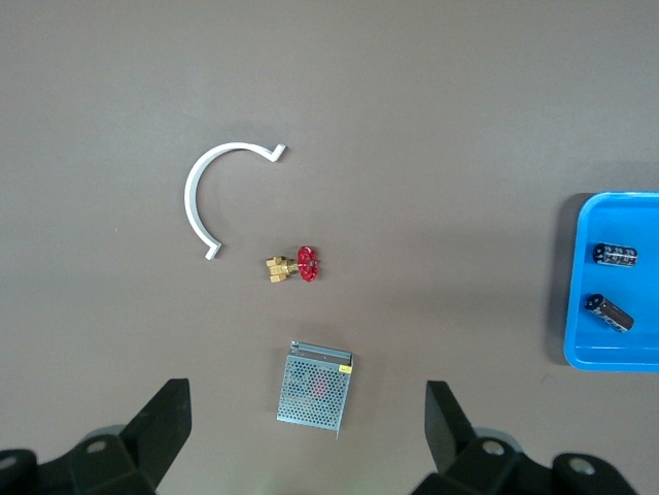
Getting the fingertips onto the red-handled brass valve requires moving 0.06m left, 0.00m up and 0.42m forward.
